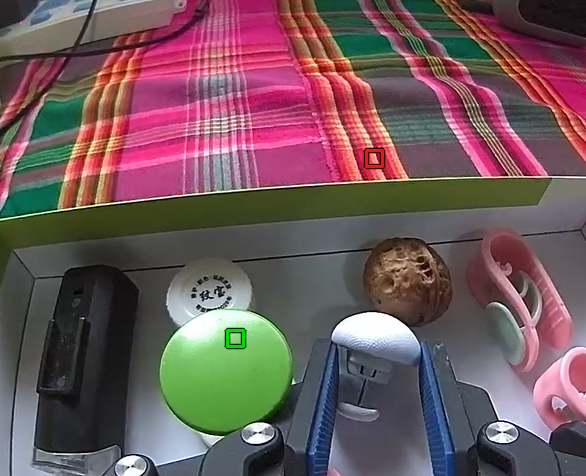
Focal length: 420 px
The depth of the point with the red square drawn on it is 18.8 cm.
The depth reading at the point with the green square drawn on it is 10.2 cm.
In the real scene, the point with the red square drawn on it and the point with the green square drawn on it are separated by 11.7 cm, point to point.
